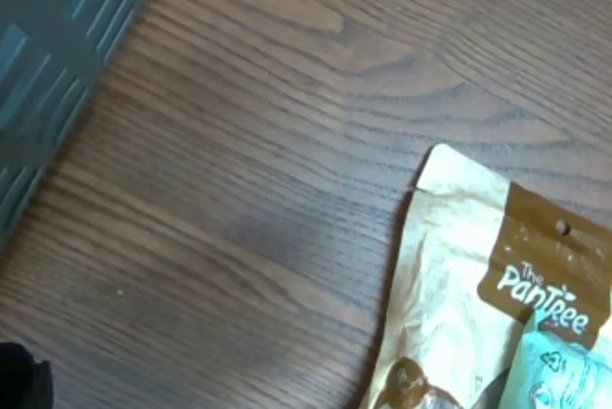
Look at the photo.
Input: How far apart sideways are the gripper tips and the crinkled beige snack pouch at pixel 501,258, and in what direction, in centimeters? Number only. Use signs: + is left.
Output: -8.0
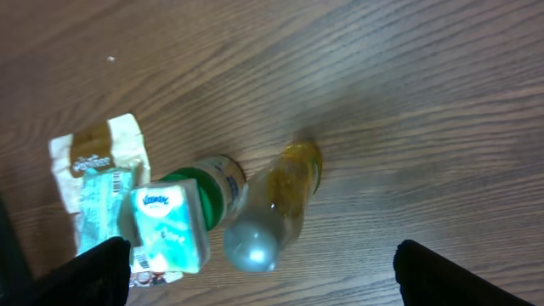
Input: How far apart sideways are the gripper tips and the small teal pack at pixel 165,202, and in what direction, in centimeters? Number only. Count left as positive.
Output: +8.4
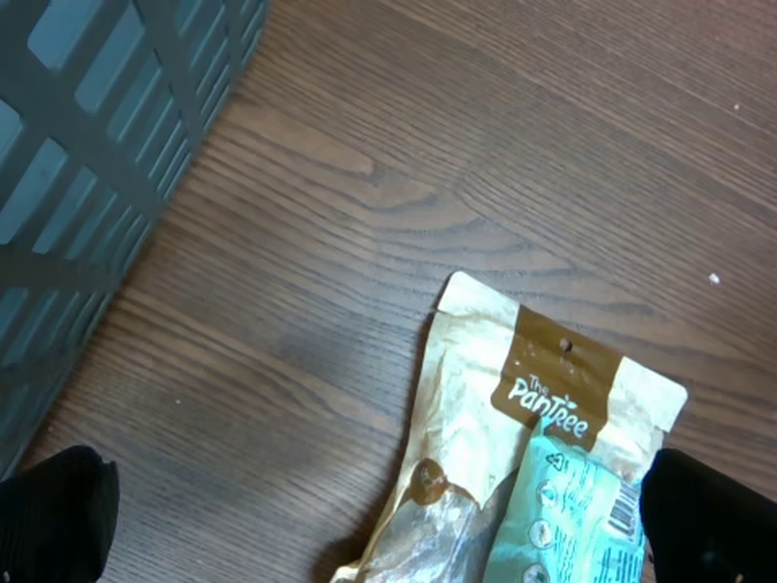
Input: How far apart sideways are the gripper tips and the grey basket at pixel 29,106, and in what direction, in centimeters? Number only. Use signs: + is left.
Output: +7.1
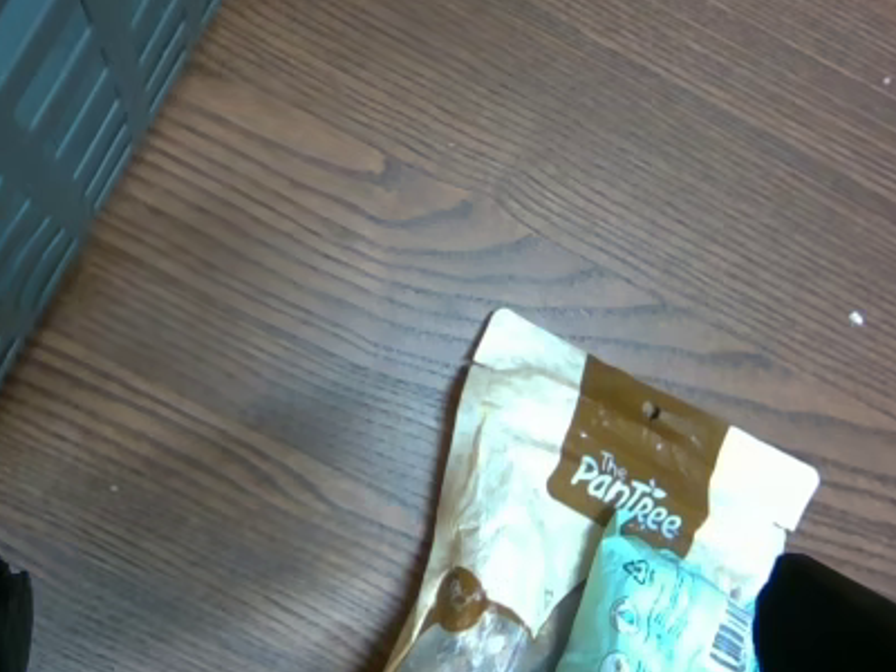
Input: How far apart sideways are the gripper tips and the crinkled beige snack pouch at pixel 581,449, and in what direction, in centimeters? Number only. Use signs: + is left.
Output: -8.2
